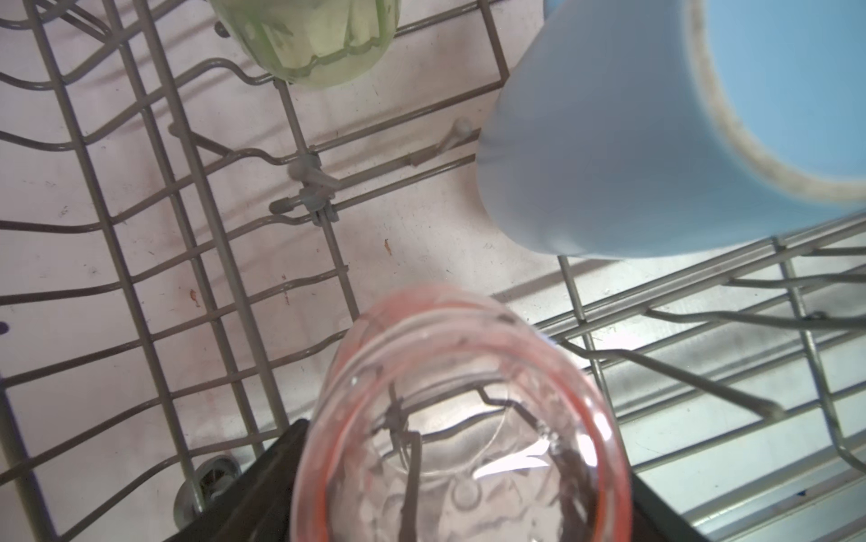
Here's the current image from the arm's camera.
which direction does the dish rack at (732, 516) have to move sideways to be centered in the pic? Left
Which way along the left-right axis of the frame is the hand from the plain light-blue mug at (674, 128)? Left
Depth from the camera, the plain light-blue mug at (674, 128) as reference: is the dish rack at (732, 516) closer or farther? Farther
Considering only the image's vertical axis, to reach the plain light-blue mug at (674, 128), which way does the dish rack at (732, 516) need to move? Up
